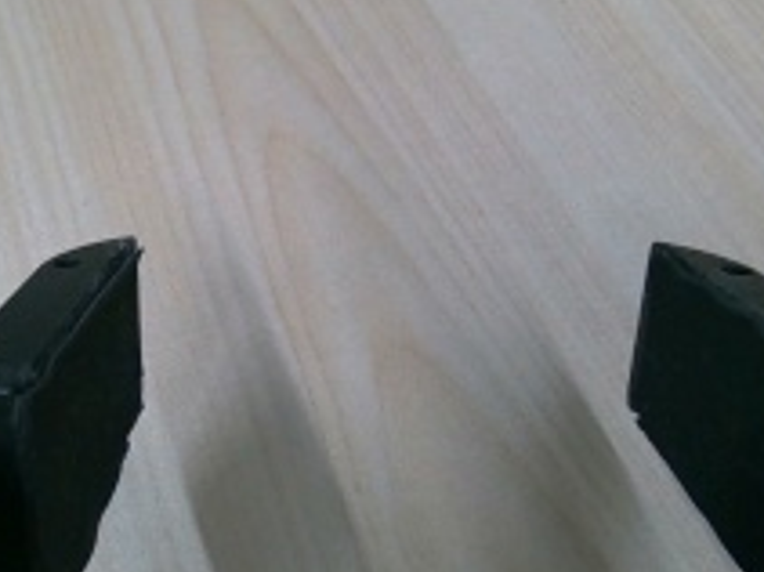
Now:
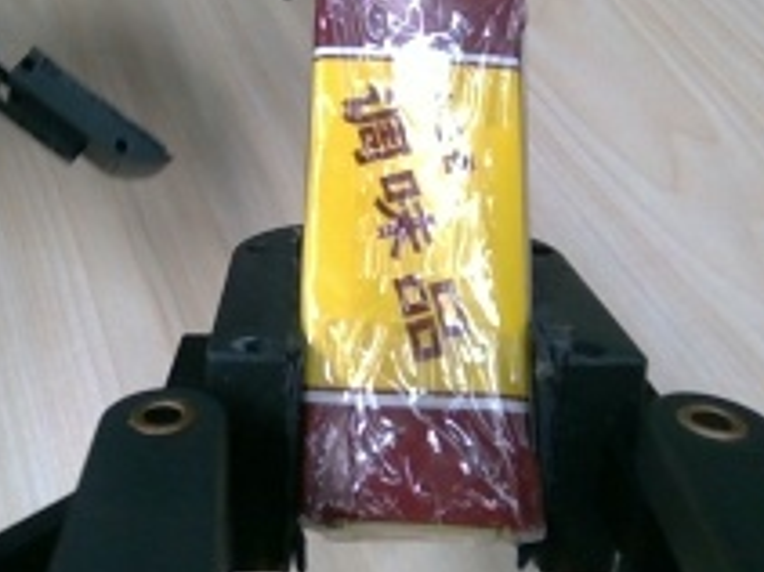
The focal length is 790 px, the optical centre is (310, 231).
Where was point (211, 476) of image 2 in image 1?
on the gripper
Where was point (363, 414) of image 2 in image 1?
out of view
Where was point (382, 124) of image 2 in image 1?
out of view
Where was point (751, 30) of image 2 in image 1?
out of view
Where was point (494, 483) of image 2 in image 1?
out of view
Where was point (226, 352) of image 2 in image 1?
on the gripper
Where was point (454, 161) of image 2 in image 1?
out of view
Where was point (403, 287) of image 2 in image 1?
out of view
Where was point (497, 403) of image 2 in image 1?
out of view
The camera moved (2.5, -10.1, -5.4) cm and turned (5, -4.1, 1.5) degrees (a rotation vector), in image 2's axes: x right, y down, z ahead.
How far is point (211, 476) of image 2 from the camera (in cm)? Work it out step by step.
Same point in image 1: it moves with the camera, so can't triangulate
Depth by eye ≈ 6.3 cm
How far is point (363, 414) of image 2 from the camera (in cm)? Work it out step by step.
Same point in image 1: out of view, so can't triangulate
Depth by eye ≈ 8.0 cm
